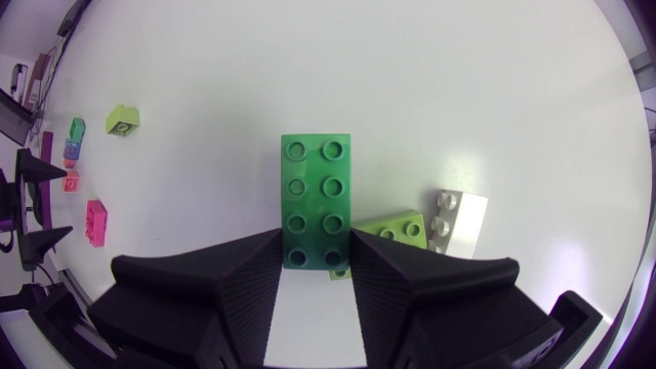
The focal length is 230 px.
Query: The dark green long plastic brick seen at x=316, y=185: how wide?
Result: 32 mm
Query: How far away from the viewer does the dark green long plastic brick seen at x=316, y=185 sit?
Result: 107 mm
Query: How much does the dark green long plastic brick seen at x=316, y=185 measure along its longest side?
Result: 65 mm
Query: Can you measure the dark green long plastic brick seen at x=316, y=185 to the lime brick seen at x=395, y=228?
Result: 57 mm
